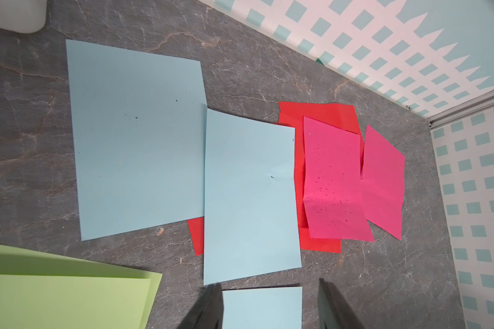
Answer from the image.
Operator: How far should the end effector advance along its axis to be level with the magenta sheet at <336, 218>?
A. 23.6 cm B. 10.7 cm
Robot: A
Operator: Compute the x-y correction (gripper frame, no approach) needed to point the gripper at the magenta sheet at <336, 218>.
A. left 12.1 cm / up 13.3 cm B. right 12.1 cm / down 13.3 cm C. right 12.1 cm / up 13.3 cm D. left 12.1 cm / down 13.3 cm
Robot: B
